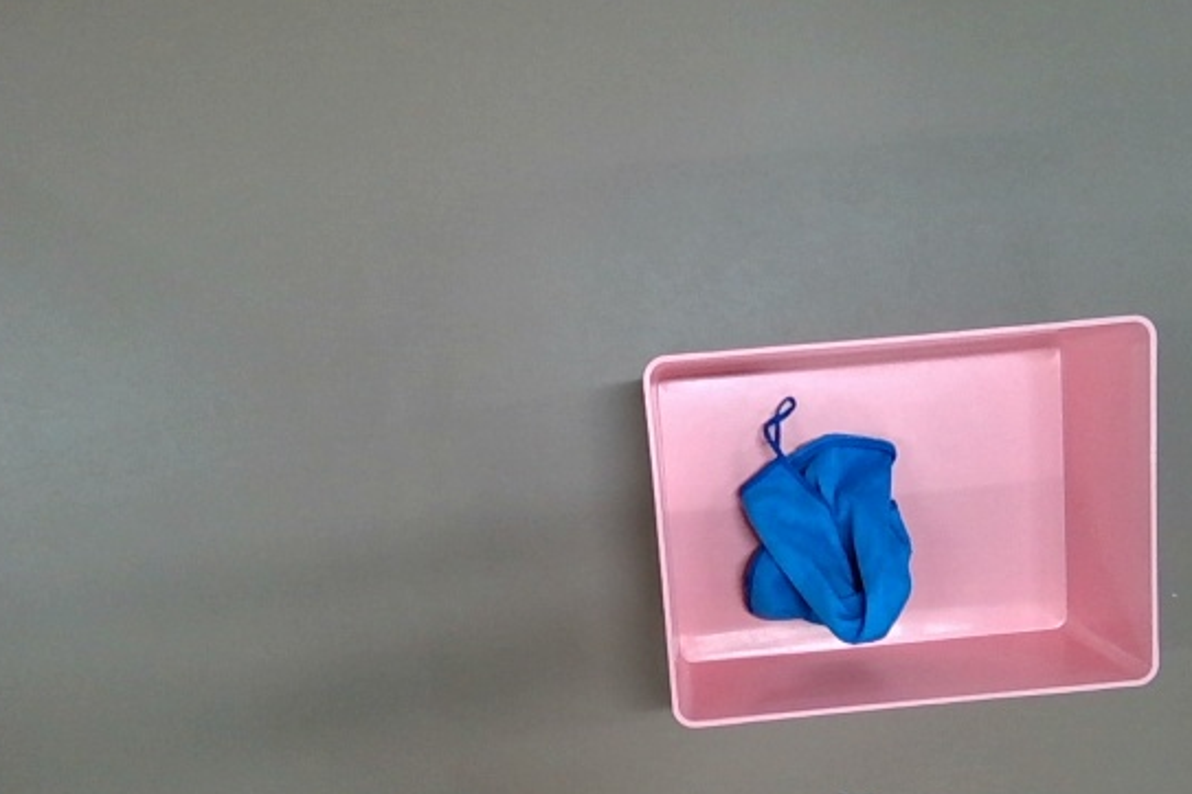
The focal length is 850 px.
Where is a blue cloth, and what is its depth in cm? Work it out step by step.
Position in the image: (828, 566)
Opposite edges: (749, 519), (901, 519)
Size in the image = 901 - 749 = 152 px
Real size ≈ 10.8 cm
Depth = focal length * real size / size in the image = 850 * 10.8 / 152 = 60.4 cm
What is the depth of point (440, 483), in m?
0.628
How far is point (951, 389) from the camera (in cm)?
62.0
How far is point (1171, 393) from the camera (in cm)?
62.0
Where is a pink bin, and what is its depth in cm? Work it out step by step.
Position in the image: (1019, 426)
Opposite edges: (660, 543), (1154, 501)
Size in the image = sqrt((1154 - 660)^2 + (543 - 501)^2) = 496 px
Real size ≈ 33.2 cm
Depth = focal length * real size / size in the image = 850 * 33.2 / 496 = 56.9 cm
